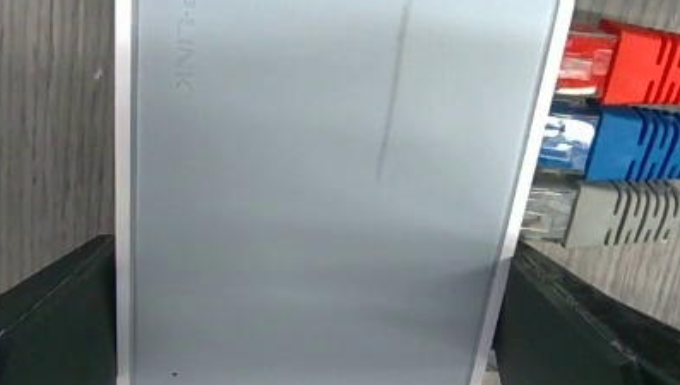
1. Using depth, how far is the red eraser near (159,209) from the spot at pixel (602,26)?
no red eraser in this image
2. Is there a white switch in this image? True or false?
true
